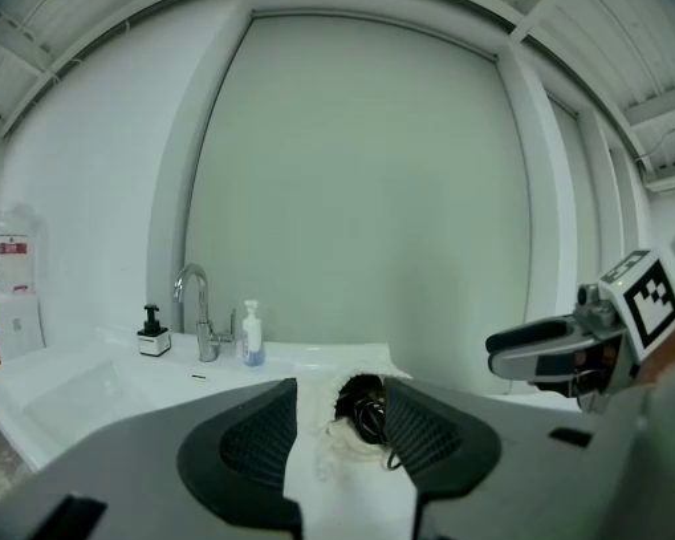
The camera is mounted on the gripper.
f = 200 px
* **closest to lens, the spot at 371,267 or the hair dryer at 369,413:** The hair dryer at 369,413
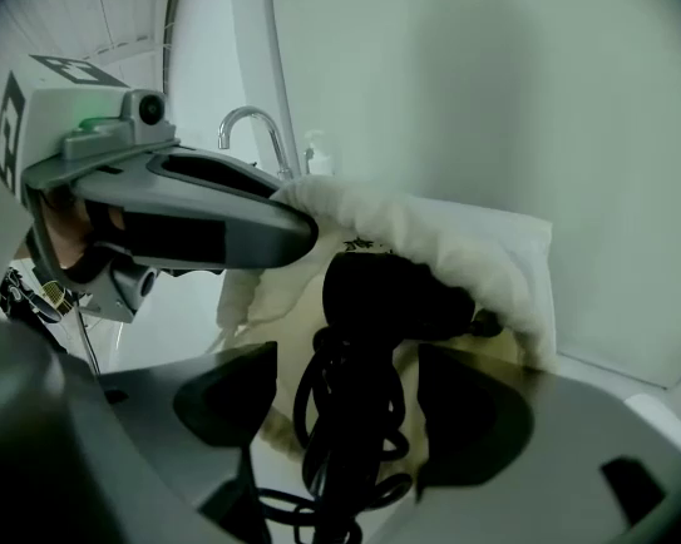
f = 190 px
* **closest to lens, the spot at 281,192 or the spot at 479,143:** The spot at 281,192
